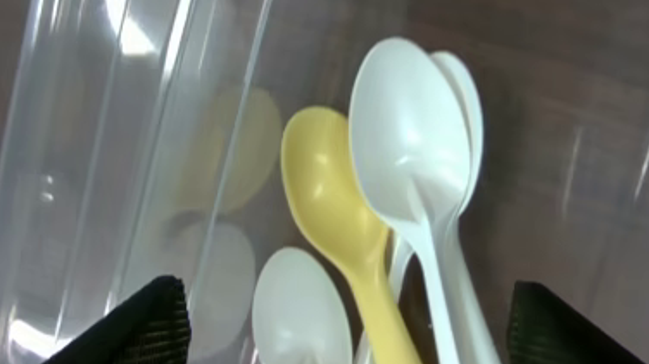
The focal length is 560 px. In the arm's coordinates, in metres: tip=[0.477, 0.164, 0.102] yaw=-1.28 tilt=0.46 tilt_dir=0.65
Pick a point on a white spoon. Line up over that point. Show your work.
White spoon: at (301, 320)
Where the gripper would land: (390, 216)
Error right in the image: about -0.033 m
Error up in the image: about -0.042 m
Image right, in the arm's axes = (cos(yaw), sin(yaw)) = (cos(-1.28), sin(-1.28)) = (0.287, -0.958)
Image up, in the arm's axes = (-sin(yaw), cos(yaw)) = (0.958, 0.287)
Move = error right * image right + error up * image up = -0.033 * (0.287, -0.958) + (-0.042) * (0.958, 0.287) = (-0.050, 0.020) m
Goal = tip + move = (0.477, 0.164) + (-0.050, 0.020) = (0.427, 0.184) m
Distance to move = sqrt((-0.050)^2 + 0.020^2) = 0.054 m
Lined up already (within 0.02 m)? 0.054 >= 0.02, so no
